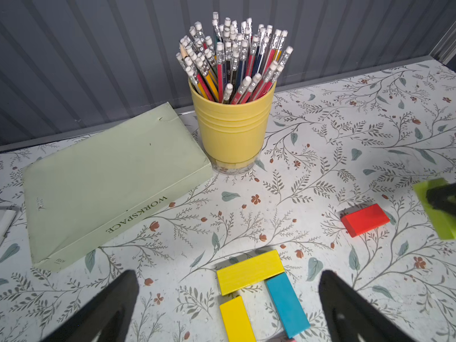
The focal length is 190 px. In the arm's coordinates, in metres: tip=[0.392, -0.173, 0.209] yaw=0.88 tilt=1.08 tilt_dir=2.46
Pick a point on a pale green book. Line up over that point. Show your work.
Pale green book: pixel (108, 183)
Going straight down, the gripper lands at: (228, 300)
Gap right in the image ≈ -0.192 m
Gap up in the image ≈ 0.147 m
Image right, in the arm's axes = (cos(yaw), sin(yaw)) = (cos(0.88), sin(0.88)) = (0.637, 0.771)
Image up, in the arm's axes = (-sin(yaw), cos(yaw)) = (-0.771, 0.637)
Move = gap right × image right + gap up × image up = -0.192 × (0.637, 0.771) + 0.147 × (-0.771, 0.637) = (-0.236, -0.054) m
Goal = tip + move = (0.392, -0.173) + (-0.236, -0.054) = (0.156, -0.227) m
Distance to move = √((-0.236)² + (-0.054)²) = 0.242 m
Lined up before the move (within 0.02 m)? 0.242 ≥ 0.02, so no
